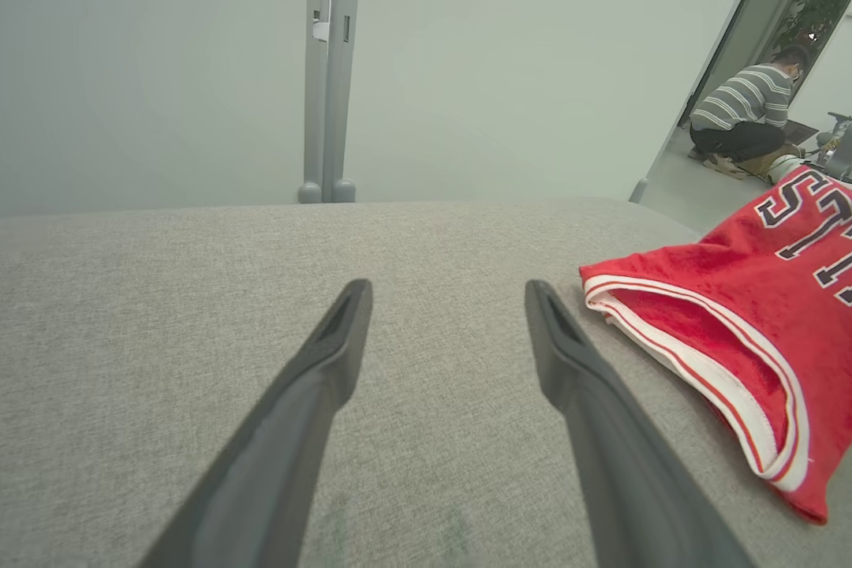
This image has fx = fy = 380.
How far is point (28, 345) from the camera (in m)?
0.168
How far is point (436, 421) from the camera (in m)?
0.188
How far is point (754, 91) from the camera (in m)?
2.269
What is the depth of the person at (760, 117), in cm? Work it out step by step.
True size: about 53.1 cm
Edges: (729, 79), (781, 143)
Apparent size = sqrt((781 - 729)^2 + (143 - 79)^2) = 82 px
Distance from the camera = focal length * true size / apparent size = 380 * 53.1 / 82 = 246.1 cm
